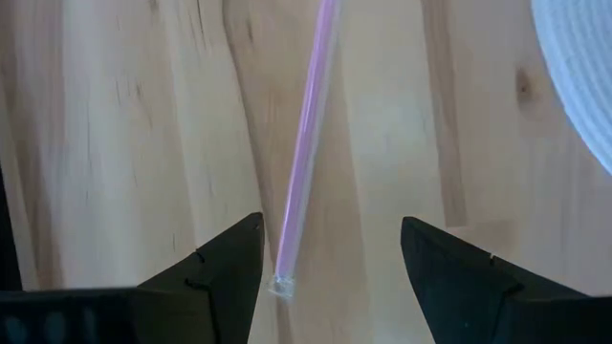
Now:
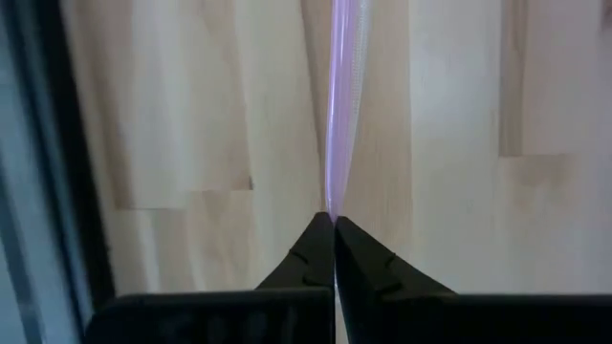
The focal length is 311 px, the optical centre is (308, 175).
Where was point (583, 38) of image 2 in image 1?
[501, 118]
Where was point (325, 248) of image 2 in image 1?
on the gripper
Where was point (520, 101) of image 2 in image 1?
[456, 176]
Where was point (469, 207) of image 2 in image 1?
hidden
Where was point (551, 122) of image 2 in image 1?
[486, 194]
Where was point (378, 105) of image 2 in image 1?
[324, 187]
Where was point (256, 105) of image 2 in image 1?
[203, 193]
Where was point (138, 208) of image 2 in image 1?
hidden
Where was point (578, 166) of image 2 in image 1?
[516, 233]
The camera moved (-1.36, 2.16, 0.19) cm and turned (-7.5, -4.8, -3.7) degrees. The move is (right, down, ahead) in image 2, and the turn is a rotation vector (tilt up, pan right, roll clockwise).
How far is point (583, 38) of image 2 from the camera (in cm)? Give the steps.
Match in image 1: (501, 118)
Lens distortion: small
Without the rotation = (501, 118) rotated by (7.5, 4.8, 3.7) degrees = (551, 85)
Shift in y = 85 - 38 = 47 px
Pixels from centre = 85 - 175 = -90 px
Depth = (focal length * move down - pixels from centre * move ahead) / shift = (311 * 2.16 - (-90) * 0.19) / 47 = (671.76 - (-17.1)) / 47 = 688.86 / 47 = 14.7 cm
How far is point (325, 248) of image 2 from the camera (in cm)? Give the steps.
Match in image 1: it moves with the camera, so can't triangulate
Depth by eye ≈ 7.8 cm
